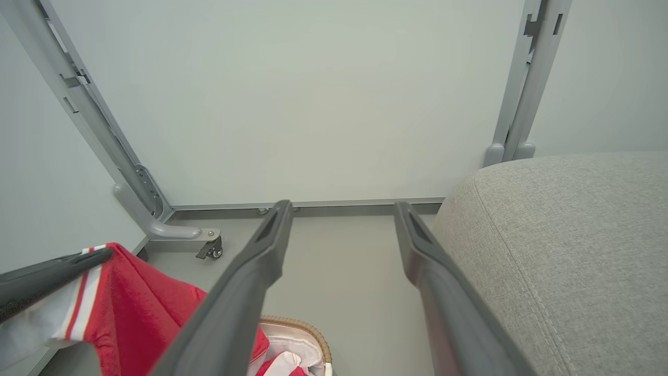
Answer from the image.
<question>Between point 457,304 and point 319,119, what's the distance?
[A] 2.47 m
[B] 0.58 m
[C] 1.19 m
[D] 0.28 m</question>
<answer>B</answer>
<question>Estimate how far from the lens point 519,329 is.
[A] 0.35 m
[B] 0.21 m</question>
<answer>B</answer>
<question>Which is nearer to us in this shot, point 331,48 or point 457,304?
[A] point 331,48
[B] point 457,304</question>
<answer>B</answer>
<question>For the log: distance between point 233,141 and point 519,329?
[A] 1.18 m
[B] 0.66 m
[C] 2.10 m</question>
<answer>B</answer>
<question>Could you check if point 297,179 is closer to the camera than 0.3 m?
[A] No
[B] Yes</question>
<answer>A</answer>
